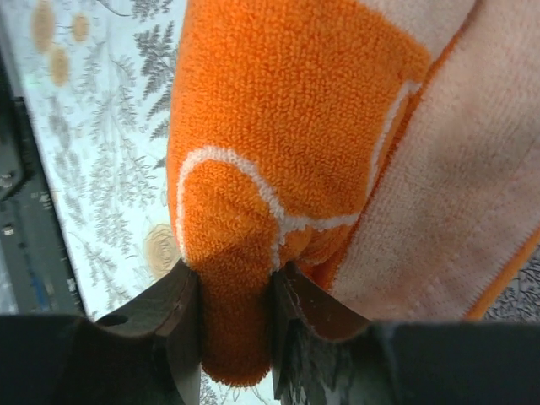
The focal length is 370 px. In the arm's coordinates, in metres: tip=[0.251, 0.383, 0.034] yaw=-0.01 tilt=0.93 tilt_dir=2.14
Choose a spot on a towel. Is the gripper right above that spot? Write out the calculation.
Towel: at (382, 141)
Spot straight below the gripper: (279, 234)
Offset right in the image ~ 0.057 m
Offset up in the image ~ 0.042 m
Image right, in the arm's axes = (cos(yaw), sin(yaw)) = (cos(-0.01), sin(-0.01)) = (1.000, -0.010)
Image up, in the arm's axes = (-sin(yaw), cos(yaw)) = (0.010, 1.000)
Move = offset right * image right + offset up * image up = 0.057 * (1.000, -0.010) + 0.042 * (0.010, 1.000) = (0.057, 0.041) m
Target = tip + move = (0.251, 0.383) + (0.057, 0.041) = (0.308, 0.424) m
Length of the move = sqrt(0.057**2 + 0.041**2) = 0.070 m
Lined up (within 0.02 m)? 0.070 >= 0.02, so no
